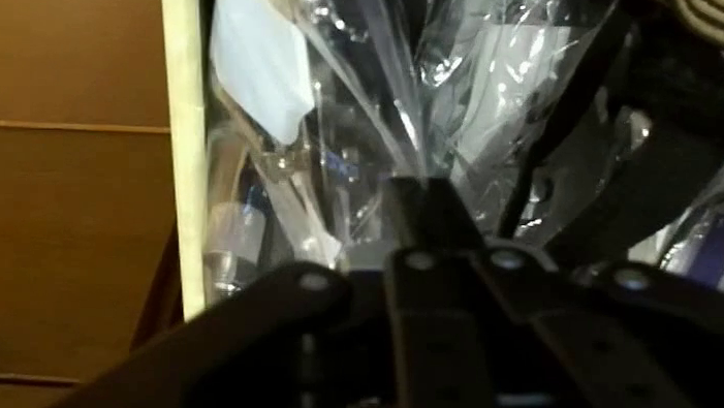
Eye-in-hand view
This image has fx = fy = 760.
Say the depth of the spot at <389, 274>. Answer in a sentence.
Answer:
It's about 12.7cm away.
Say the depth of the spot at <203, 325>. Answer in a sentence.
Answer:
It's about 11.0cm away.
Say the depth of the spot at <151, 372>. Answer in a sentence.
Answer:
It's about 10.0cm away.
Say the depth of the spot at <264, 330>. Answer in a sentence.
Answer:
It's about 10.9cm away.
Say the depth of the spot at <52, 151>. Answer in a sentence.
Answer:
It's about 47.4cm away.
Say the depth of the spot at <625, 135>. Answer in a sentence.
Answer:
It's about 29.9cm away.
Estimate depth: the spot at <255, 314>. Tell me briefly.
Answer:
11.3cm from the camera.
